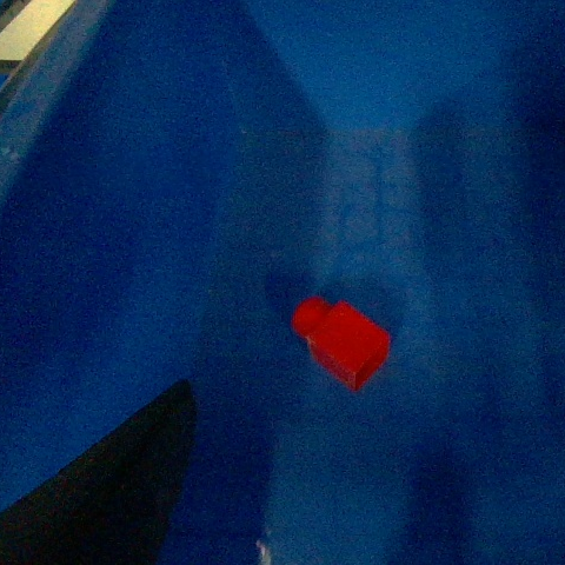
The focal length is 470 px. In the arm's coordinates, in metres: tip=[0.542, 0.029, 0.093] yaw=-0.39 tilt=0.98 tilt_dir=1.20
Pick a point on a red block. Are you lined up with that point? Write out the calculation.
Red block: at (344, 339)
Spot straight below the gripper: (379, 475)
Offset right in the picture ≈ -0.020 m
Offset up in the picture ≈ 0.070 m
Picture right, in the arm's axes = (cos(yaw), sin(yaw)) = (cos(-0.39), sin(-0.39)) = (0.925, -0.380)
Picture up, in the arm's axes = (-sin(yaw), cos(yaw)) = (0.380, 0.925)
Move = offset right × picture right + offset up × picture up = -0.020 × (0.925, -0.380) + 0.070 × (0.380, 0.925) = (0.008, 0.072) m
New position = tip + move = (0.542, 0.029) + (0.008, 0.072) = (0.550, 0.101) m
Distance to move = √(0.008² + 0.072²) = 0.072 m
Lined up (within 0.02 m)? 0.072 ≥ 0.02, so no
